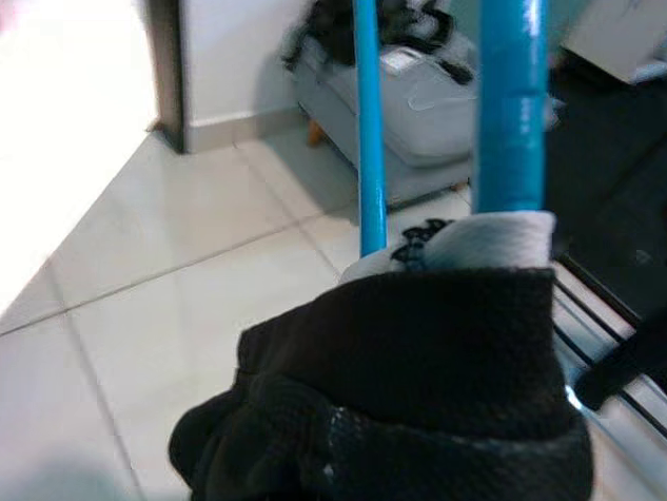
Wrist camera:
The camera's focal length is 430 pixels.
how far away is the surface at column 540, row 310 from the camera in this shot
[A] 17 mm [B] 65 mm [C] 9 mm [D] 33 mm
[B] 65 mm
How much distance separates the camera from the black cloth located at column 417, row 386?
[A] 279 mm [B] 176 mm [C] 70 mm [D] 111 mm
[C] 70 mm
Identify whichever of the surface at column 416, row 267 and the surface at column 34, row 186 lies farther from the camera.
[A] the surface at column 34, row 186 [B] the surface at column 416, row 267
[A] the surface at column 34, row 186
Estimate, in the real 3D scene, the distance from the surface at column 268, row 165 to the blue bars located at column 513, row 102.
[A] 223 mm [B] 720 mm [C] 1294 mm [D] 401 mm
[C] 1294 mm
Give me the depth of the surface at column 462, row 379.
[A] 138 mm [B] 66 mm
[B] 66 mm
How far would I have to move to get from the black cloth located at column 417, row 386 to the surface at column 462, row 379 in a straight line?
8 mm
